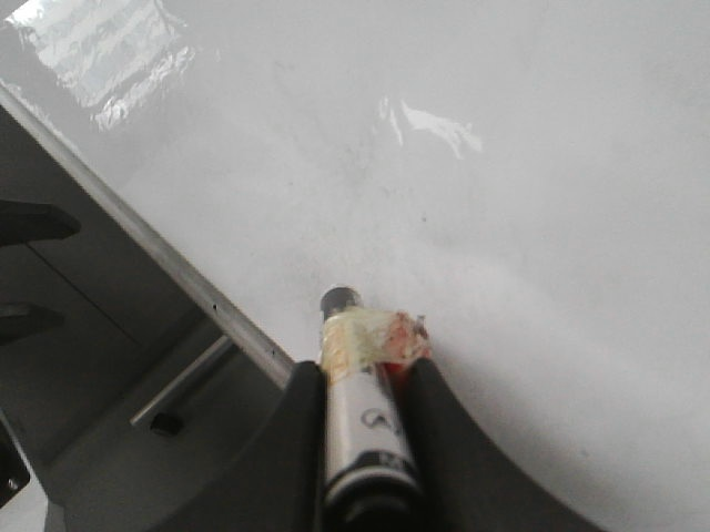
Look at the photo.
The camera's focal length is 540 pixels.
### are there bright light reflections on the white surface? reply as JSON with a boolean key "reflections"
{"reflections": true}

### Roughly how far is the spot at (117,287) from the taped white marker at (357,416) in the actual scene?
127.7 cm

### Answer this for the image: the spot at (653,247) closer to the camera than the taped white marker at (357,416)? Yes or no?
no

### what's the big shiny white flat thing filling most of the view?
It looks like a glossy whiteboard or white tabletop.

### Guess how far the spot at (541,502) is from the lens.
6.5 cm

### For this image, determine the depth of the spot at (497,140).
24.5 cm

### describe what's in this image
A dark gripper holds a white and black marker-like object wrapped in yellowish tape with a reddish patch, over a glossy white surface with a grey floor area visible at the lower left.

